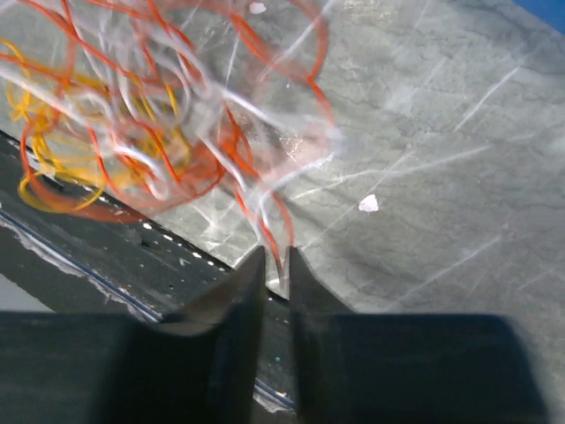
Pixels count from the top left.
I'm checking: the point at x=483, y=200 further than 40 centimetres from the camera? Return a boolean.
False
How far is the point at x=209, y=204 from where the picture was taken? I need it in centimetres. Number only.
20.0
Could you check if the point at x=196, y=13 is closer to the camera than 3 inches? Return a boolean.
False
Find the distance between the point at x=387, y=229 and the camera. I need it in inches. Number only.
6.6
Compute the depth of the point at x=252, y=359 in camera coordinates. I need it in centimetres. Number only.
10.4
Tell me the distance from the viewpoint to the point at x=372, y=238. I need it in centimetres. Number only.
17.2
